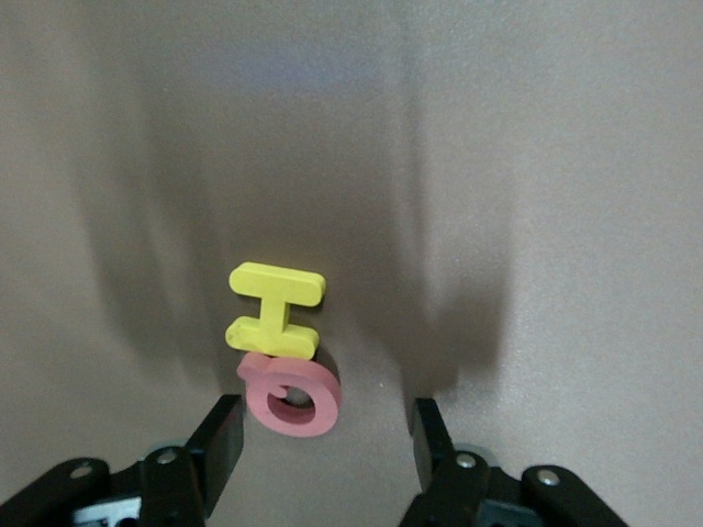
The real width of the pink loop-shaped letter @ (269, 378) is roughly 0.031 metres.
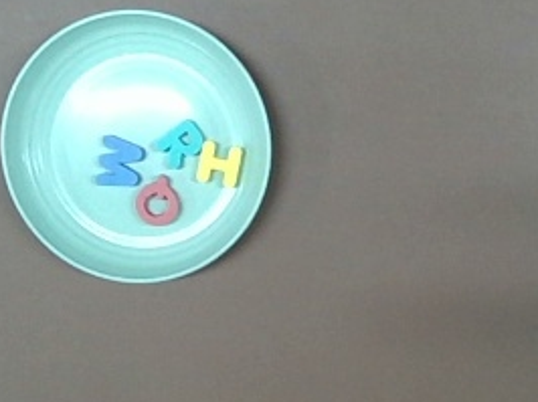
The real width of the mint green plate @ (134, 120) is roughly 0.198 metres.
